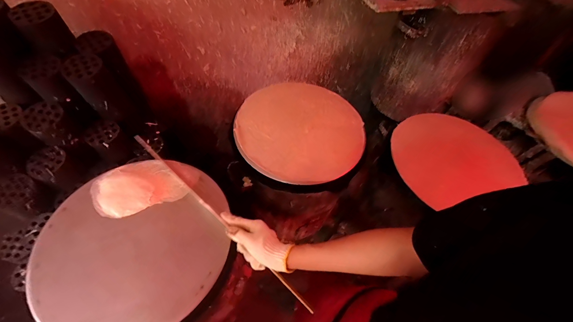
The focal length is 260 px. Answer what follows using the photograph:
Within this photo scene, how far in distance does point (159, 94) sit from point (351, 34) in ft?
3.038

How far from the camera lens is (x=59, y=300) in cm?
45.5

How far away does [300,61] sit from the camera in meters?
1.214

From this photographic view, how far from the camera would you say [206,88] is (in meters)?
1.214

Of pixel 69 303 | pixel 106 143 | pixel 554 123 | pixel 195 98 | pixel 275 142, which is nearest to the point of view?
pixel 69 303

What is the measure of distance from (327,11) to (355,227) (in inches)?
35.86

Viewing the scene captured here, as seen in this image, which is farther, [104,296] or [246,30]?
[246,30]

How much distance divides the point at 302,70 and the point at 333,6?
0.968 ft

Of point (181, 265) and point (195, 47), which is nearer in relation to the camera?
point (181, 265)

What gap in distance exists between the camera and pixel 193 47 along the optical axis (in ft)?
3.414

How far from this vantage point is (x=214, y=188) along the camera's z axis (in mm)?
605

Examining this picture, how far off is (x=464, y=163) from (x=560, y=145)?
349 millimetres

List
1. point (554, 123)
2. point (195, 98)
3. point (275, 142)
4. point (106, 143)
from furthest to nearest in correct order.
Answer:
point (195, 98)
point (554, 123)
point (106, 143)
point (275, 142)

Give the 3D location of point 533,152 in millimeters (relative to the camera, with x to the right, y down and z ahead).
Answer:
(971, -34, 1005)

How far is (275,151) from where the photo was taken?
67.7 cm

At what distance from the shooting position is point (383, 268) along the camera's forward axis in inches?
16.02

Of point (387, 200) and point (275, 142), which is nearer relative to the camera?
point (275, 142)

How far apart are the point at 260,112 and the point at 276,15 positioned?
512 mm

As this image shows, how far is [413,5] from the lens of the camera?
849 millimetres

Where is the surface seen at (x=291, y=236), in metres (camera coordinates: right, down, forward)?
(0.018, 0.303, 1.020)

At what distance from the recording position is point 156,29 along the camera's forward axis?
0.942m

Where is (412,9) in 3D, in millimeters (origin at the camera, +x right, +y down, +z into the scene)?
(425, -509, 861)

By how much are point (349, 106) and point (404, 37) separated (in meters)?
0.529
